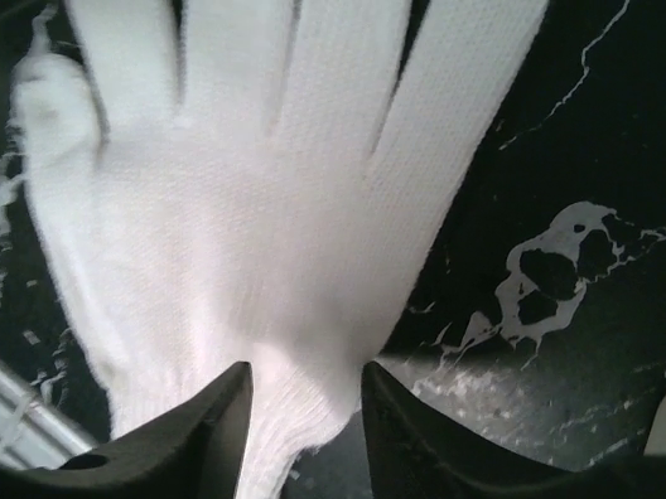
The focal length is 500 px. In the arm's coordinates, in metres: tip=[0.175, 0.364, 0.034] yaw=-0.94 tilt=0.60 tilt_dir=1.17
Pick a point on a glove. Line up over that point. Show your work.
Glove: pixel (240, 189)
Where the gripper would land: (319, 357)
Gap right in the picture ~ -0.023 m
Gap up in the picture ~ 0.053 m
Picture right, in the arm's axes = (cos(yaw), sin(yaw)) = (cos(-0.94), sin(-0.94)) = (0.590, -0.808)
Picture up, in the arm's axes = (-sin(yaw), cos(yaw)) = (0.808, 0.590)
Move = gap right * picture right + gap up * picture up = -0.023 * (0.590, -0.808) + 0.053 * (0.808, 0.590) = (0.029, 0.050) m
Goal = tip + move = (0.175, 0.364) + (0.029, 0.050) = (0.204, 0.414) m
Distance to move = sqrt(0.029**2 + 0.050**2) = 0.058 m
Lined up before the move (within 0.02 m)? 0.058 >= 0.02, so no
